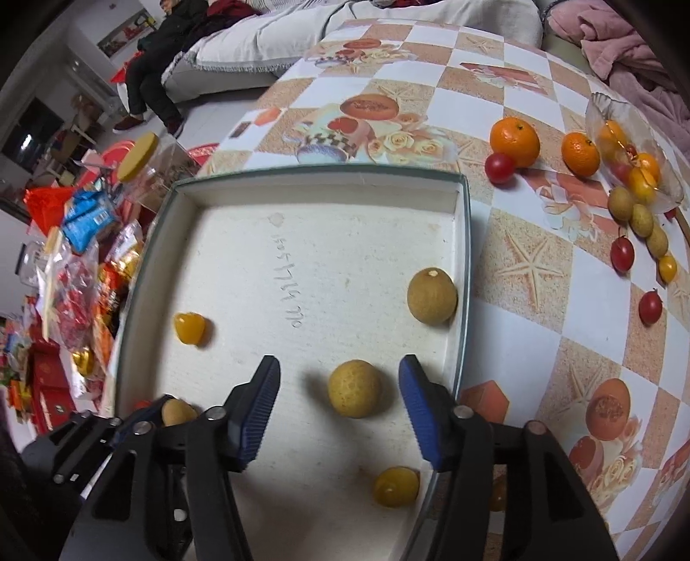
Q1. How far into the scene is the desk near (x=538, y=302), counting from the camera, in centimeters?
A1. 12.2 cm

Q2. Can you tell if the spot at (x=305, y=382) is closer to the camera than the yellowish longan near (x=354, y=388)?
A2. no

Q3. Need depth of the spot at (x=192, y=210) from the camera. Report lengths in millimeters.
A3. 195 mm

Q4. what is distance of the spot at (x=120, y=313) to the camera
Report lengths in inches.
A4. 13.5 in

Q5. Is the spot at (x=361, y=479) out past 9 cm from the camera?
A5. yes

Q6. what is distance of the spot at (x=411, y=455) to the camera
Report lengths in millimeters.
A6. 117 mm

